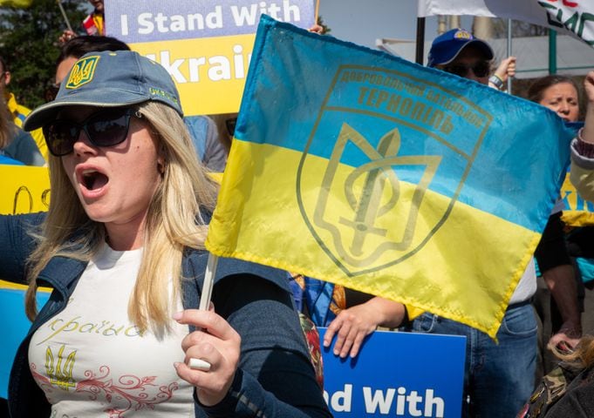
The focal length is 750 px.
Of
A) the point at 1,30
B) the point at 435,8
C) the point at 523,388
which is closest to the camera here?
the point at 523,388

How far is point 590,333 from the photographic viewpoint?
1978 millimetres

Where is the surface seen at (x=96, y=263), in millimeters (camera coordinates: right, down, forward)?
(-566, 154, 2119)

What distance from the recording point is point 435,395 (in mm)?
2764

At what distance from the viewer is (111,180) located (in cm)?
201

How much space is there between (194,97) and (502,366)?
2.09 metres

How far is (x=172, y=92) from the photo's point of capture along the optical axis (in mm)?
2137

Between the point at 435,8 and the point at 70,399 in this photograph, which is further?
the point at 435,8

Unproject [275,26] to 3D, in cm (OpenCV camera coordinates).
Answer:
(-5, -42, 171)

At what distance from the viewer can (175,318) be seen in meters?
1.58

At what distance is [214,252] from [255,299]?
0.19 m

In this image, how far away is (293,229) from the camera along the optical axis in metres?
1.83

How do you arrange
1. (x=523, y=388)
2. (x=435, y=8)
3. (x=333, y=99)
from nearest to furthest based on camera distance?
(x=333, y=99) → (x=523, y=388) → (x=435, y=8)

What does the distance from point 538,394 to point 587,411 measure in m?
0.24

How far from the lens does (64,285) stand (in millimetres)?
2045

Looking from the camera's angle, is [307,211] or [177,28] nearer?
[307,211]

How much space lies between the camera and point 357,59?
1.80 meters

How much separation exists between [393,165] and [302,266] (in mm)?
340

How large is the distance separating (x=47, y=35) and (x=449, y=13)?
27.1 meters

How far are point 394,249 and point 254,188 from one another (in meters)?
0.39

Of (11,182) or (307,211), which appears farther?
(11,182)

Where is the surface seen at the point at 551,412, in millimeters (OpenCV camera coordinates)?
(603, 482, 1778)

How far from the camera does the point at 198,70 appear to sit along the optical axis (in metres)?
4.07
